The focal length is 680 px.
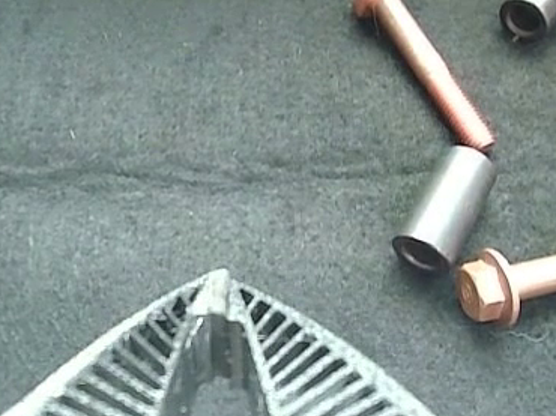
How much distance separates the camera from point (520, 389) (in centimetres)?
17.1

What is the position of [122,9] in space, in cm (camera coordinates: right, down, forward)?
(-5.1, -6.5, 22.2)

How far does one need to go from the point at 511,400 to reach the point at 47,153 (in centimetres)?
14.1

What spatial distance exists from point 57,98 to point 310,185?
0.266 ft

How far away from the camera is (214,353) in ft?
0.388

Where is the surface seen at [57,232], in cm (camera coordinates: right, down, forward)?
(-6.0, 0.6, 18.7)

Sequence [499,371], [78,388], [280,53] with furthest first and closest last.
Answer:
[280,53], [499,371], [78,388]

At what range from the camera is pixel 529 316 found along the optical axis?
0.179 meters

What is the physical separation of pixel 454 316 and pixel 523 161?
0.054 metres

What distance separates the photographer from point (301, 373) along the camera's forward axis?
3.93 inches

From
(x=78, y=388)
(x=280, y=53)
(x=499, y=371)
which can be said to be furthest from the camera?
(x=280, y=53)

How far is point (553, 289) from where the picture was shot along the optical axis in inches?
6.86

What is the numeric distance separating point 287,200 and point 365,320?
0.131ft

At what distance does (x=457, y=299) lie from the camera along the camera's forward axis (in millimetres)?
181

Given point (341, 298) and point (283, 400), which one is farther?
point (341, 298)

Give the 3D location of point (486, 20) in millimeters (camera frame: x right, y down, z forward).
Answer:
(69, -62, 225)

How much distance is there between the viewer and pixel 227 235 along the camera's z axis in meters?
0.187

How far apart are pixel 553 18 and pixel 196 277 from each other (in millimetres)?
137

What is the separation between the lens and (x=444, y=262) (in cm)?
17.4

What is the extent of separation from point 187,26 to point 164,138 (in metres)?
0.043

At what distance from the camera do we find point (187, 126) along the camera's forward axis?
0.203 metres

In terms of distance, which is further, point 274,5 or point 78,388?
point 274,5
